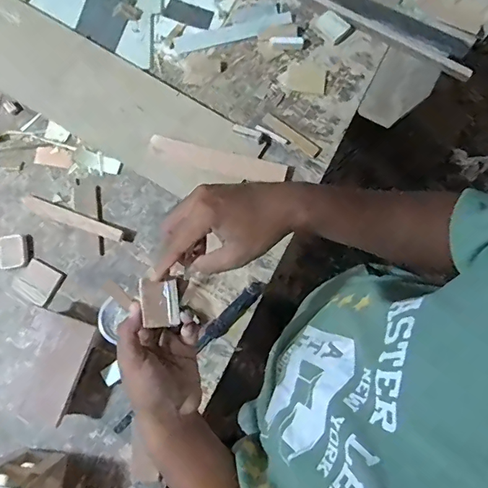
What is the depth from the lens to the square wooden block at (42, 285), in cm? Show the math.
Opposite edges: (19, 270), (56, 291)
True span across the line of sight ≈ 6.8 cm
Apparent span = sqrt((56 - 19)^2 + (291 - 270)^2) = 43 px
Focal length ≈ 440 px
Depth = focal length * true span / apparent span = 440 * 6.8 / 43 = 69.6 cm
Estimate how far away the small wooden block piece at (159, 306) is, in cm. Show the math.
Opposite edges: (159, 281), (159, 328)
True span across the line of sight ≈ 4.5 cm
Apparent span = 328 - 281 = 47 px
Depth = focal length * true span / apparent span = 440 * 4.5 / 47 = 42.1 cm
